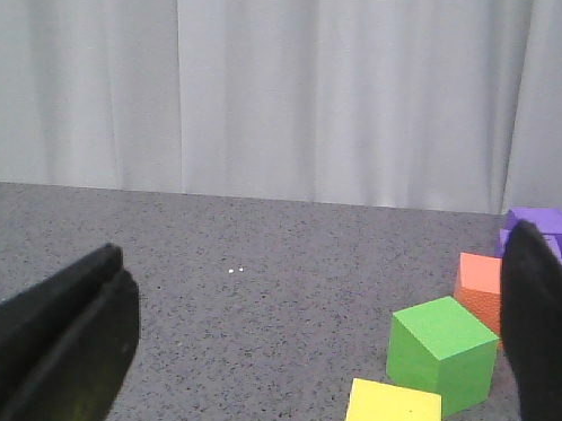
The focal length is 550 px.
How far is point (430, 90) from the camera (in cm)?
70.9
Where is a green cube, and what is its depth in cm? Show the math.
Location: (442, 350)
Endpoints: (393, 320), (490, 385)
Size in pixels = √((490 − 393)² + (385 − 320)²) = 117 px
True size ≈ 9.3 cm
Depth = focal length × true size ÷ size in pixels = 550 × 9.3 ÷ 117 = 43.7 cm
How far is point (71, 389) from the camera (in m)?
0.077
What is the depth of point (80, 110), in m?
0.748
